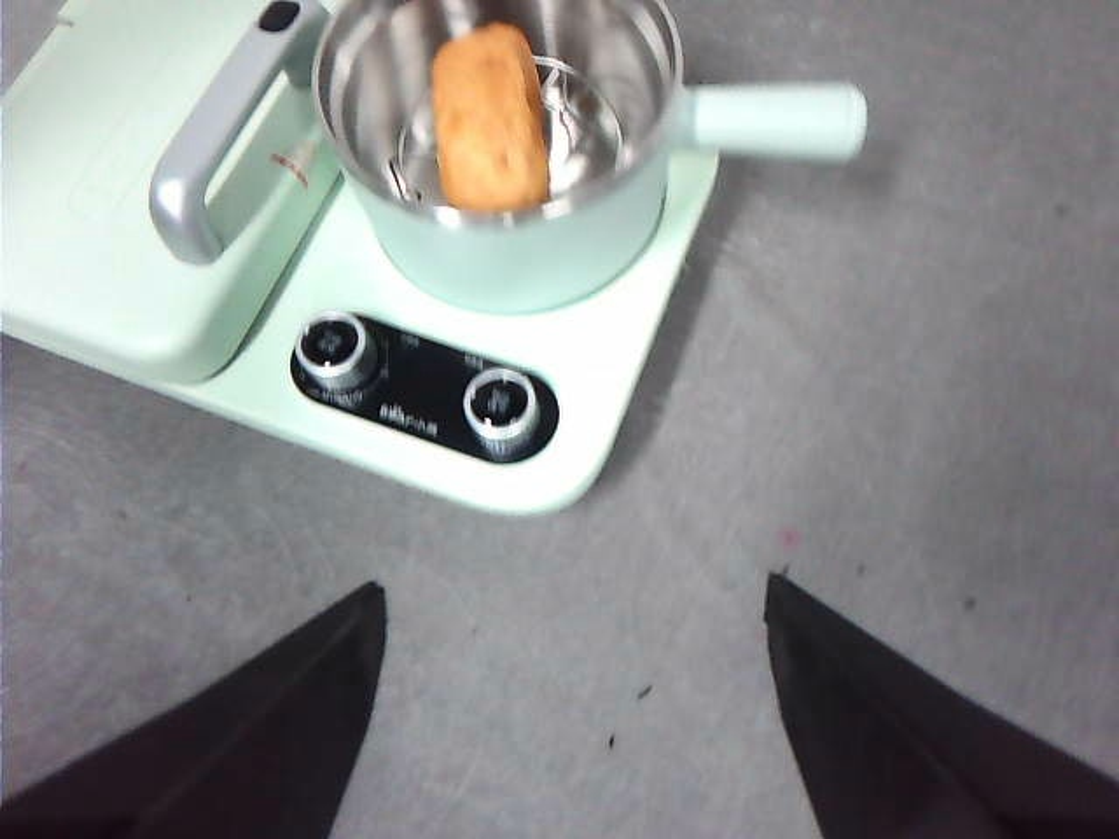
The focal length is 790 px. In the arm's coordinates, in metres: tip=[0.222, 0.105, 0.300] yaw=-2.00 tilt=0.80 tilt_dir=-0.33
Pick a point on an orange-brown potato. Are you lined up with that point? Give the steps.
Orange-brown potato: pixel (492, 119)
Where the gripper would land if lowered vertically: (629, 721)
Offset right in the picture ≈ -0.047 m
Offset up in the picture ≈ 0.224 m
Picture right, in the arm's axes = (cos(yaw), sin(yaw)) = (cos(-2.00), sin(-2.00)) = (-0.416, -0.909)
Picture up, in the arm's axes = (-sin(yaw), cos(yaw)) = (0.909, -0.416)
Move = offset right × picture right + offset up × picture up = -0.047 × (-0.416, -0.909) + 0.224 × (0.909, -0.416) = (0.223, -0.050) m
New position = tip + move = (0.222, 0.105) + (0.223, -0.050) = (0.445, 0.055) m
Distance to move = √(0.223² + (-0.050)²) = 0.229 m
Lined up (within 0.02 m)? 0.229 ≥ 0.02, so no
